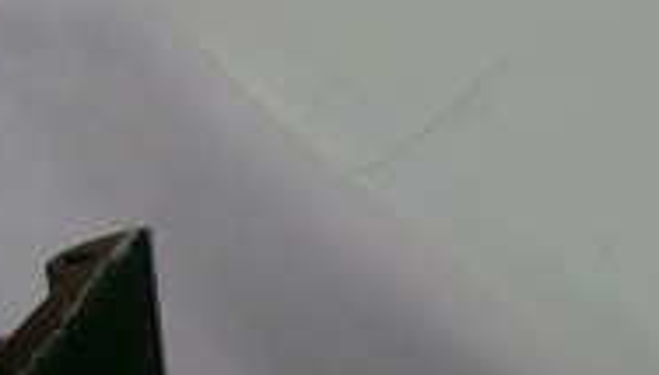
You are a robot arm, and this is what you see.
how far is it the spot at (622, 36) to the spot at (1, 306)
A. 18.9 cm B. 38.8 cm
A
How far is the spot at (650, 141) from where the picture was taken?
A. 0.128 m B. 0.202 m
B
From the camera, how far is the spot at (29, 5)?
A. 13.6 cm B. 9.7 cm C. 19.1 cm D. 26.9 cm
D
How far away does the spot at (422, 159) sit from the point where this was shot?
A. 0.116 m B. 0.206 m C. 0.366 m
B
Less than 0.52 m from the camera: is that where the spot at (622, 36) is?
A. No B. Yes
B
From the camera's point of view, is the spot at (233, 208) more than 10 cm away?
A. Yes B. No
A
